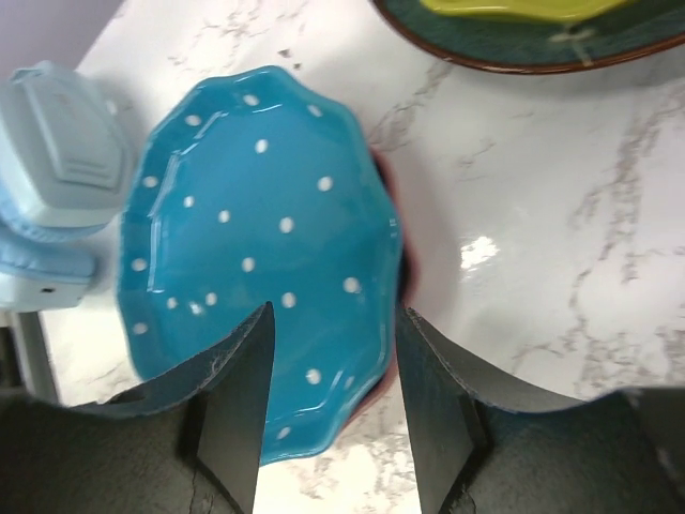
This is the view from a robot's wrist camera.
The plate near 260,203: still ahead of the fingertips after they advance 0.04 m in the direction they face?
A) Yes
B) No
A
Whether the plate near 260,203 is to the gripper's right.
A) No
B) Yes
A
